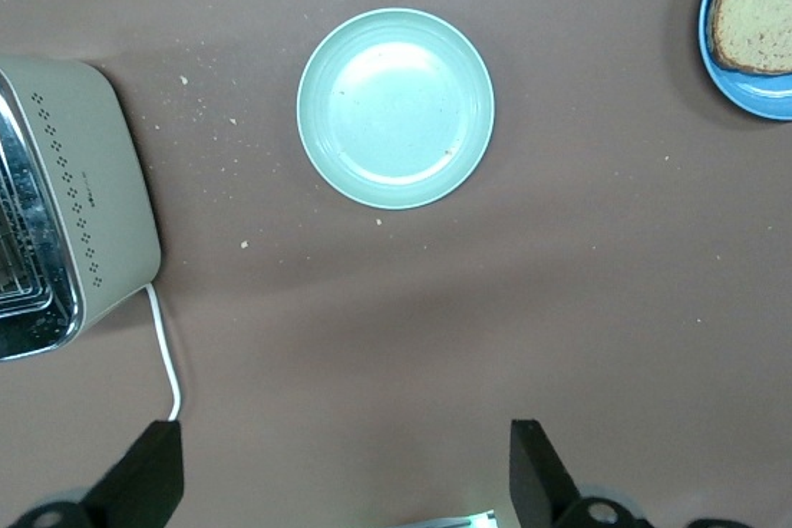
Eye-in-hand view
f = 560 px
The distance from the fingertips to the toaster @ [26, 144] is 38.5 centimetres.
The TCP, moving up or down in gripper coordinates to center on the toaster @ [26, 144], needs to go 9.8 centimetres up.
